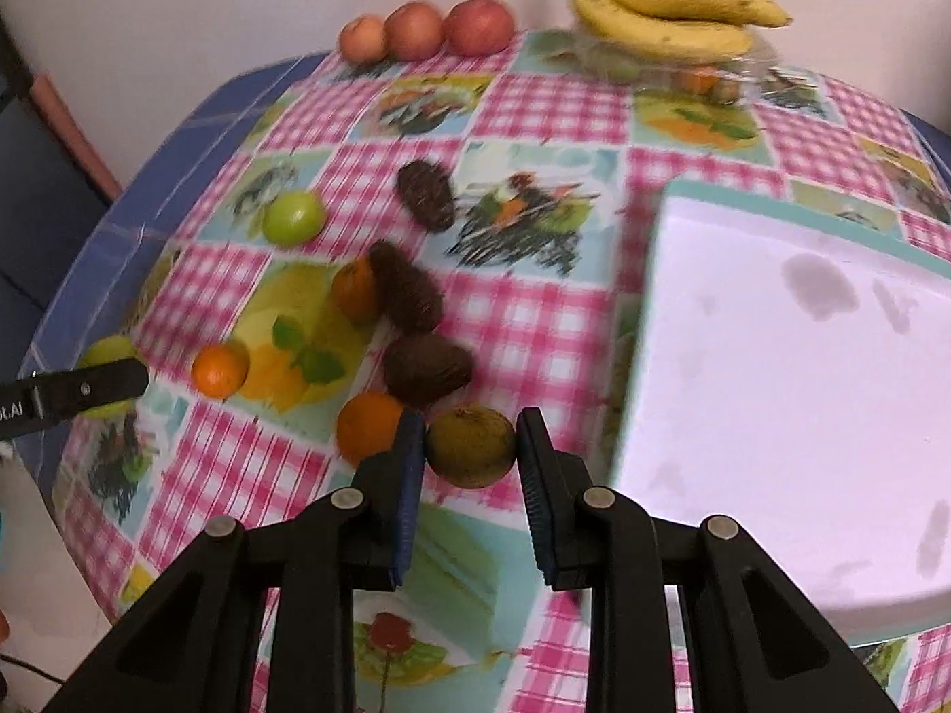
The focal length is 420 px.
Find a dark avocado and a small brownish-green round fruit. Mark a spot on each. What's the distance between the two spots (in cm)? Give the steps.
Dark avocado: pixel (428, 371), depth ≈ 18.7 cm
Small brownish-green round fruit: pixel (470, 446), depth ≈ 11.0 cm
Gap across the image ≈ 2.1 cm
Depth gap = 18.7 − 11.0 = 7.7 cm
Distance = √(gap across the image² + depth gap²) = √(2.1² + 7.7²) = 8.0 cm
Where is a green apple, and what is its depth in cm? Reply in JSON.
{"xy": [293, 217], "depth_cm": 26.2}
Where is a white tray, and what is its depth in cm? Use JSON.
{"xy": [808, 390], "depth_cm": 15.7}
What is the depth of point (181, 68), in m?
0.594
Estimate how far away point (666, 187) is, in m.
0.208
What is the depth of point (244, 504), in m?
0.191
